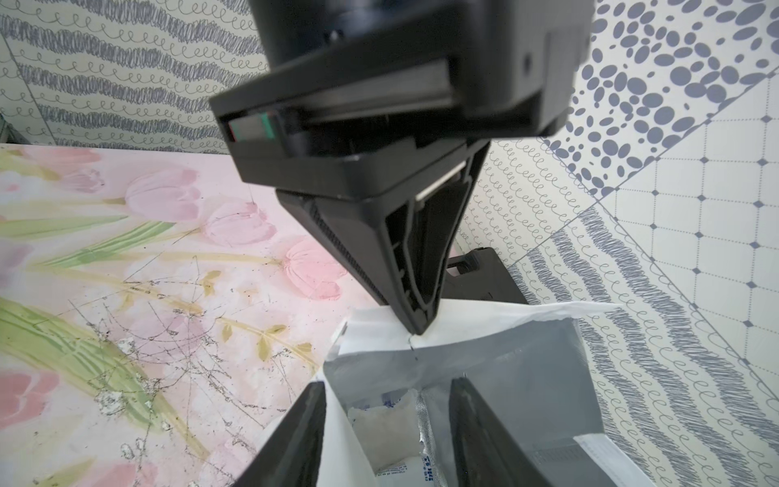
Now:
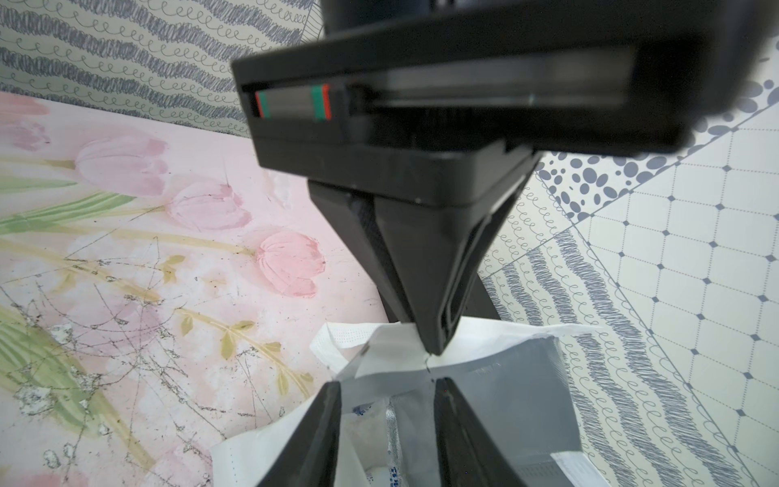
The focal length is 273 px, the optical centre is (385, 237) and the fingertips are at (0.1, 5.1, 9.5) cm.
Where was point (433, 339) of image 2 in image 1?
[407, 318]
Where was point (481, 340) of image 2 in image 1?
[471, 321]
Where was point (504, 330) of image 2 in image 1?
[495, 310]
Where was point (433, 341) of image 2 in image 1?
[409, 321]
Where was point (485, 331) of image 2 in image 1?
[473, 312]
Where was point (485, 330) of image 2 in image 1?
[474, 311]
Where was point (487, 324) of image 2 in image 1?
[474, 305]
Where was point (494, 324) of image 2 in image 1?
[483, 305]
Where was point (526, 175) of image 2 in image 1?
[467, 162]
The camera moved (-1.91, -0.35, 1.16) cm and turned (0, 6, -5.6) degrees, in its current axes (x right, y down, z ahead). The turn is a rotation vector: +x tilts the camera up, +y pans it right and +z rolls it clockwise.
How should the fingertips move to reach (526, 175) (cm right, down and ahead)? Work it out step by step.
Match in image 1: (467, 162)
Lens distortion: small
Corrected for the turn = (467, 162) rotated by (0, -6, 5.6) degrees = (443, 171)
Parallax in x = 443 - 526 = -83 px
Pixels from centre = 443 - 385 = 58 px
Depth = (focal length * move right - pixels from centre * move ahead) / parallax = (273 * (-1.91) - 58 * 1.16) / (-83) = (-521.43 - 67.28) / (-83) = -588.71 / (-83) = 7.1 cm
Right of the camera = (x - centre x) * depth / focal length = (526 - 385) * 7.1 / 273 = 3.7 cm
Down from the camera = (y - centre y) * depth / focal length = (175 - 237) * 7.1 / 273 = -1.6 cm
From the fingertips = (right, down, depth) - fingertips = (3.7, -1.6, 7.1) - (0.1, 5.1, 9.5) = (3.6, -6.7, -2.4) cm
If I closed now, would that point be between the fingertips? no
